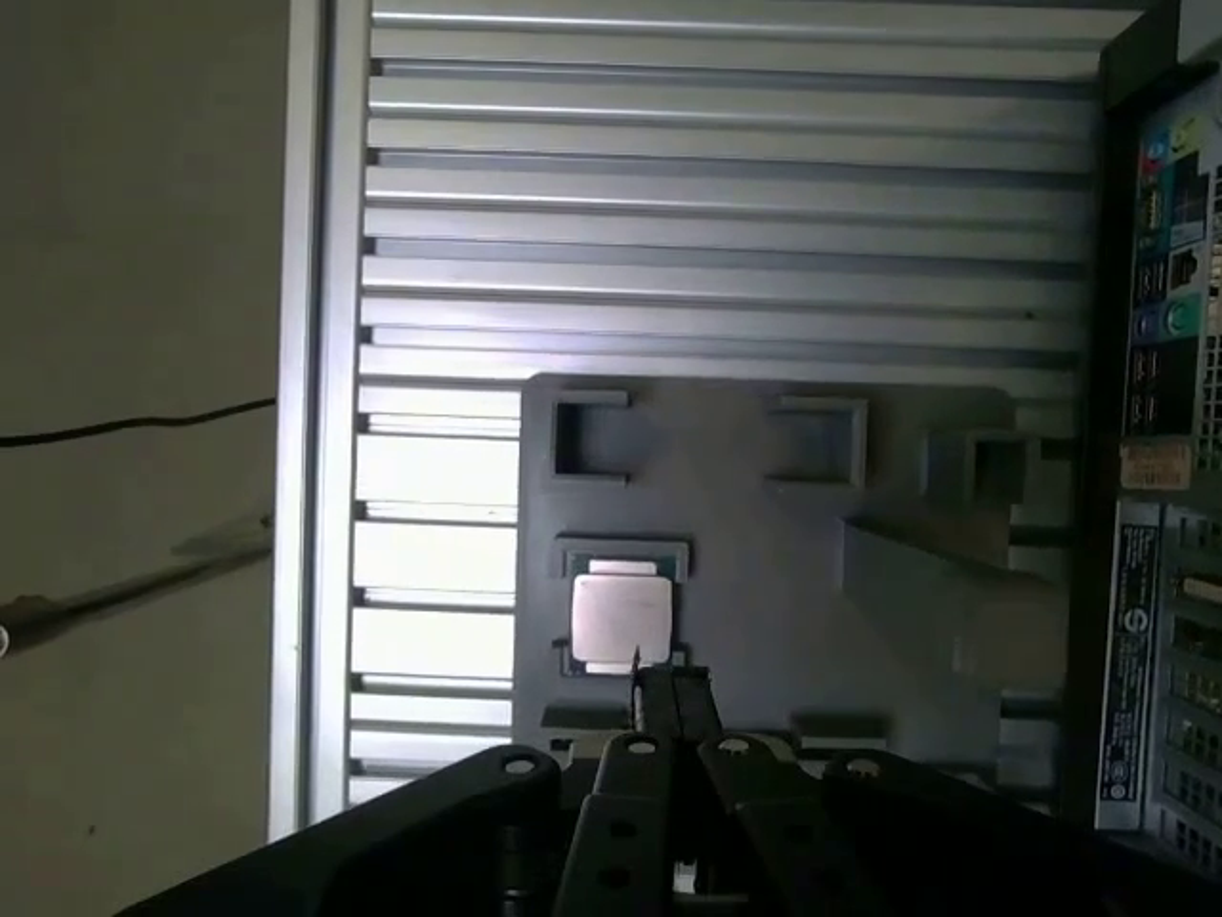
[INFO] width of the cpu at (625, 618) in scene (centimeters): 4.4
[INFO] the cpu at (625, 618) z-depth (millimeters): 320
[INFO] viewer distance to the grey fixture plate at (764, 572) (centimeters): 33.4
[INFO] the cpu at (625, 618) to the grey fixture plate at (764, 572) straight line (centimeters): 6.6
